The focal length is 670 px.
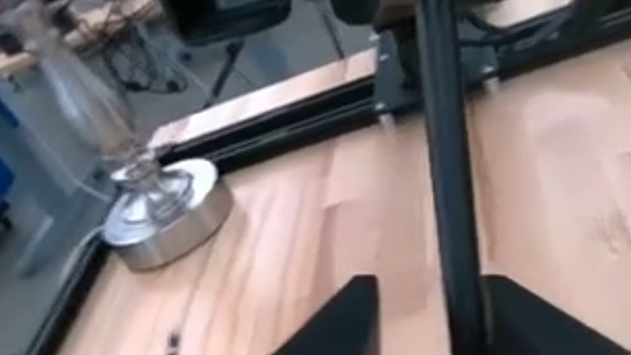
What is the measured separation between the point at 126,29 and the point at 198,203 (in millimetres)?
1596

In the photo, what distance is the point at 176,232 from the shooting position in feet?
2.093

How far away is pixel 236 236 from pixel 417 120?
20.5 centimetres

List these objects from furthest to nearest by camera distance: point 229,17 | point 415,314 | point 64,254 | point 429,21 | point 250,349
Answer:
point 64,254 > point 250,349 > point 415,314 > point 229,17 > point 429,21

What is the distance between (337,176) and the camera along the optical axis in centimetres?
63.1

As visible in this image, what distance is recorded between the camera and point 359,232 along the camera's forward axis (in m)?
0.544

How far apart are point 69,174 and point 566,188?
3.207m

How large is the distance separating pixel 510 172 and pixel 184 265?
30.8 centimetres

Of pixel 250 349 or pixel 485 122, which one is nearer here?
pixel 250 349

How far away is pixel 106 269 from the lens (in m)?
0.689

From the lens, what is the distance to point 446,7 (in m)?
0.099

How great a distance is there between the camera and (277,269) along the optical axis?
556mm

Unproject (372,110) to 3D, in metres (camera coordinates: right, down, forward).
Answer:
(0.058, -0.067, 0.671)

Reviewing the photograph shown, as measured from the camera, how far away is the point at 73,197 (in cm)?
339.6

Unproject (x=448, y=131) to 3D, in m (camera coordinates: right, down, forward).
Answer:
(0.020, -0.007, 0.099)

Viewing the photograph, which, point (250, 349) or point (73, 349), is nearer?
point (250, 349)

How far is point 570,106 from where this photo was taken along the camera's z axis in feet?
1.808

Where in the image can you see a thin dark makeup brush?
[444, 188]
